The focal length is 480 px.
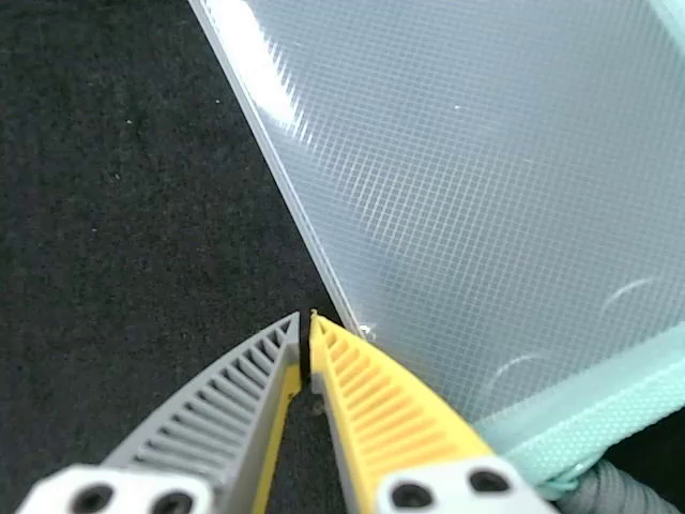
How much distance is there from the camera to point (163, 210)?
0.559 feet

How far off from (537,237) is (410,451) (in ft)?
0.300

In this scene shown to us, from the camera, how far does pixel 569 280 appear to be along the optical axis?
0.149 metres

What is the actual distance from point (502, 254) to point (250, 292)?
0.272 feet

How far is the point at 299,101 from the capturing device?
174mm

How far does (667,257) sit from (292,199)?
0.118 m

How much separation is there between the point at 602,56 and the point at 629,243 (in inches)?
2.54

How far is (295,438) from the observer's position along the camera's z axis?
0.517 ft

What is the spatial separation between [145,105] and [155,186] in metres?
0.031

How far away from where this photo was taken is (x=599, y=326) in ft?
0.476

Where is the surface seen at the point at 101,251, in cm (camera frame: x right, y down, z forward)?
(-8.5, 0.0, 17.2)

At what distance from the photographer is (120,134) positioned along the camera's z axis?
6.98 inches

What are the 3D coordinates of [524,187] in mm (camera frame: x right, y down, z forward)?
(59, -20, 157)

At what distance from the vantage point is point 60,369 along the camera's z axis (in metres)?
0.167

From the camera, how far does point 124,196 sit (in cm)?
17.3

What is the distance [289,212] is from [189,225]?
35 millimetres

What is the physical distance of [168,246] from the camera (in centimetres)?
16.8

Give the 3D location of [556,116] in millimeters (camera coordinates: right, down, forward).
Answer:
(70, -44, 159)
